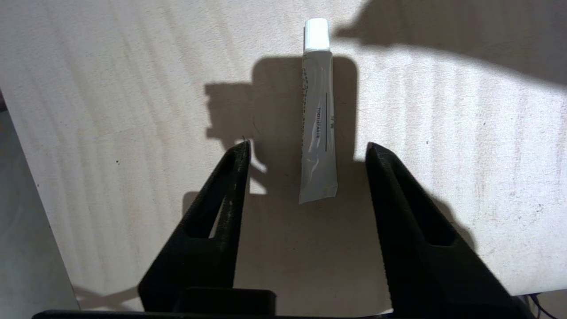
width (the small grey toothpaste tube at (318, 120)): 1.3 cm.
the small grey toothpaste tube at (318, 120) distance to camera: 12.1 cm.
the small grey toothpaste tube at (318, 120) length estimate: 7.5 cm.
